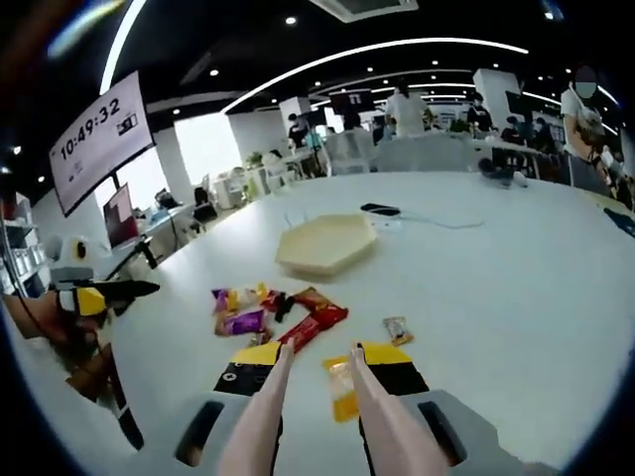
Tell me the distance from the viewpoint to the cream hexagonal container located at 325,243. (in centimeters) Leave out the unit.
44.8
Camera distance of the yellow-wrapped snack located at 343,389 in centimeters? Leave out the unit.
17.9
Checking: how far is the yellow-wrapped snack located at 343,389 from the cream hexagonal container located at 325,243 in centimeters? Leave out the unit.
30.9
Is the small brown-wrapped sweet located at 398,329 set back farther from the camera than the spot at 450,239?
no
